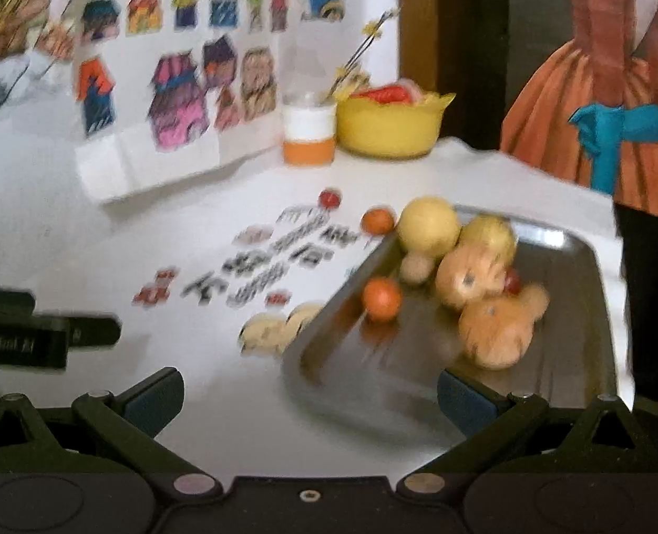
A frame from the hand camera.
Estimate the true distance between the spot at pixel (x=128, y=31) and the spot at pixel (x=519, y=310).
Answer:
42.5 cm
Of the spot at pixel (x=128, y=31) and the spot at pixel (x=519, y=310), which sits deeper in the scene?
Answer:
The spot at pixel (x=128, y=31)
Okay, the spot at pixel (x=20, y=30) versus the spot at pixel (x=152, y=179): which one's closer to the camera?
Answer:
The spot at pixel (x=20, y=30)
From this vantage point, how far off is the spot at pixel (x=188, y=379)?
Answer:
22.4 cm
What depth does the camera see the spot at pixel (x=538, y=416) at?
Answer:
7.4 cm
